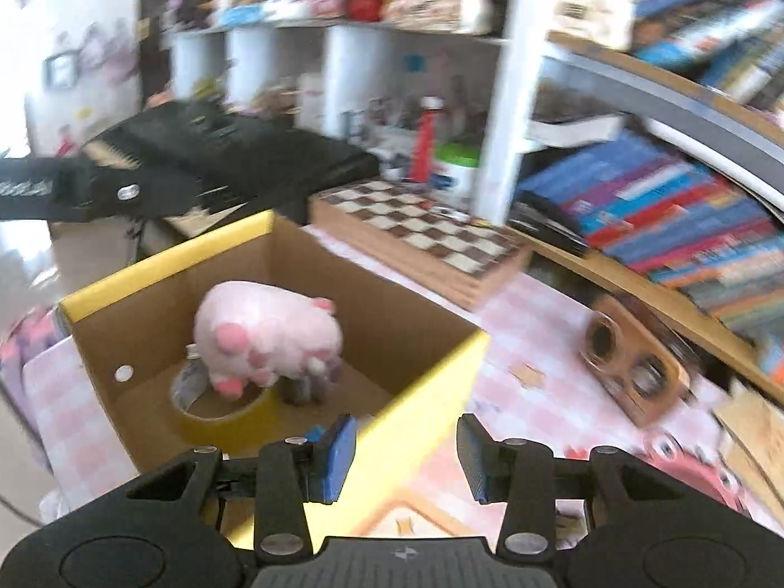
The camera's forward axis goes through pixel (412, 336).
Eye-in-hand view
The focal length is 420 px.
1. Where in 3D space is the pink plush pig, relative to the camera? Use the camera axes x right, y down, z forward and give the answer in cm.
[-9.0, 0.6, 26.1]
